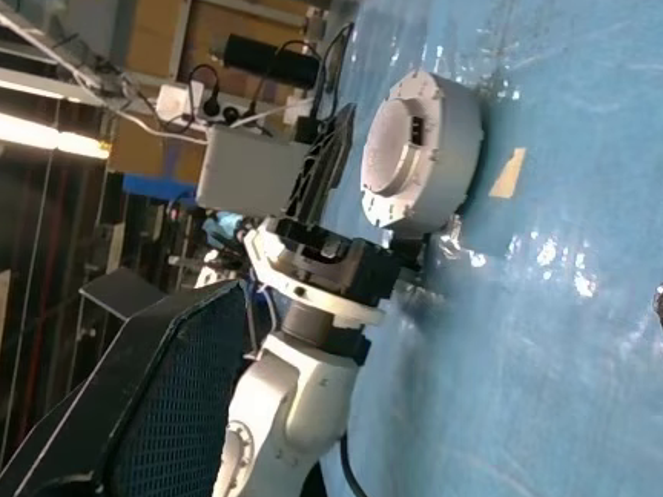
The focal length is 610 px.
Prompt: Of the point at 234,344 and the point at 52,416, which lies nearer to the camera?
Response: the point at 52,416

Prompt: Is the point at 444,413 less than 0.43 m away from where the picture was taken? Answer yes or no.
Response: yes

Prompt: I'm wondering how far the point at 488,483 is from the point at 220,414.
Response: 0.176 m

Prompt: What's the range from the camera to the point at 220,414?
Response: 0.092 m

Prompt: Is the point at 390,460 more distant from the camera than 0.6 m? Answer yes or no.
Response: no

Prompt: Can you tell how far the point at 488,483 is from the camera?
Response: 0.234 m

